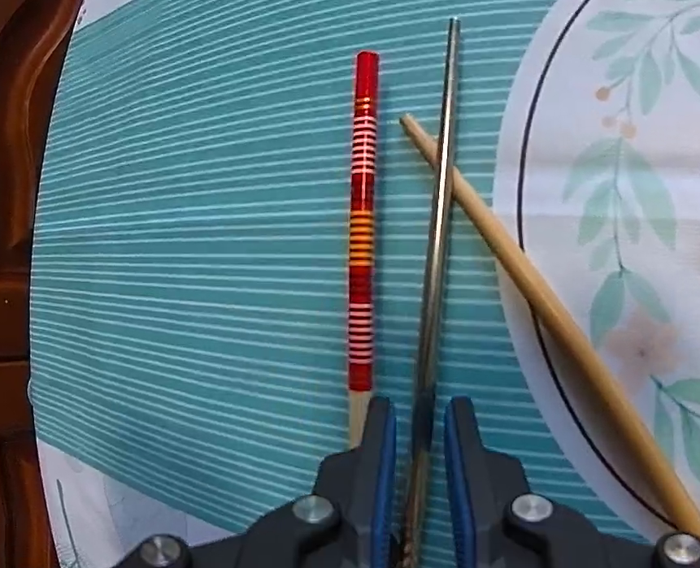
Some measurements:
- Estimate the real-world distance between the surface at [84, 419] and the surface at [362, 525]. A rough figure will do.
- The distance is about 19 cm.
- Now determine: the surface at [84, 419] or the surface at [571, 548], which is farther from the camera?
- My answer is the surface at [84, 419].
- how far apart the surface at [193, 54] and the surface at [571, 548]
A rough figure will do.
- I'd say 20 cm.
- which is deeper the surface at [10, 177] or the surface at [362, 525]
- The surface at [10, 177] lies farther out.
